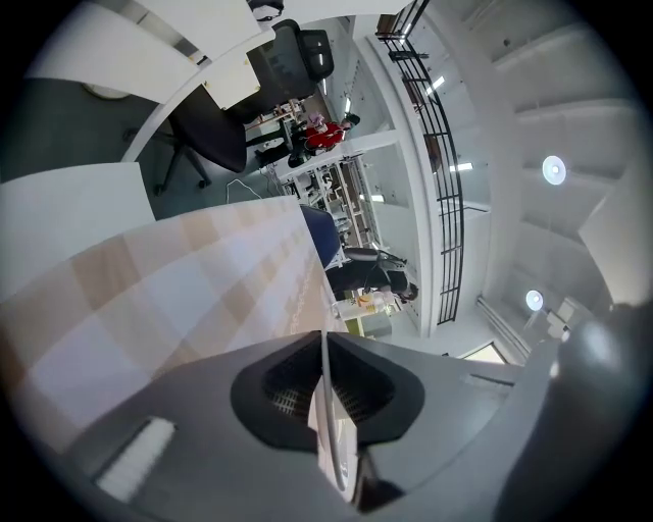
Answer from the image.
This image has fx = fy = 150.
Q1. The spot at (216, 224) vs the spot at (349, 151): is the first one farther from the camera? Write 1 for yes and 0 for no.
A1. 0

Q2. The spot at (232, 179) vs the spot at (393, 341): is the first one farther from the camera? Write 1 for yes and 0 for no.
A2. 0

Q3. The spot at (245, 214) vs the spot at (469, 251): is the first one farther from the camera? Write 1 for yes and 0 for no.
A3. 0

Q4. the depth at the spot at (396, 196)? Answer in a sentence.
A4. The spot at (396, 196) sits 11.1 ft from the camera.

